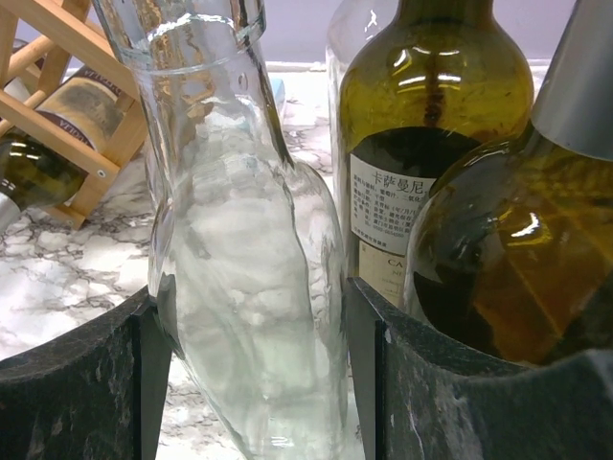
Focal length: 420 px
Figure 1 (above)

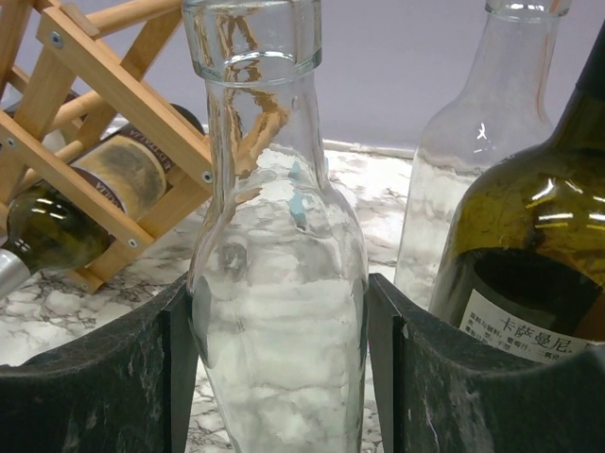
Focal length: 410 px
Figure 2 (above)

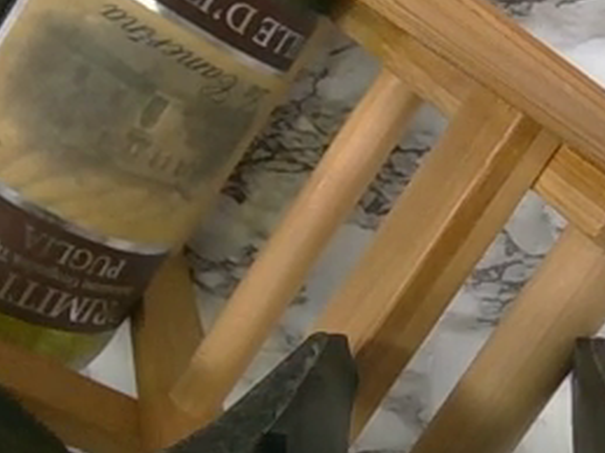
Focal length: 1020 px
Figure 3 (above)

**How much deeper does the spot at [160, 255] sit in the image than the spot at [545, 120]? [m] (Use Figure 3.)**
0.154

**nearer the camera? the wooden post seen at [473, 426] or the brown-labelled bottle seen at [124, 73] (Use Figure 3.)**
wooden post

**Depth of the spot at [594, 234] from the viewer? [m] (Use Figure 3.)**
0.135

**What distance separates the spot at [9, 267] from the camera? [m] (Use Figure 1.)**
0.381

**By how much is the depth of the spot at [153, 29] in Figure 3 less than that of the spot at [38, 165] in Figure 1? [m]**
0.083

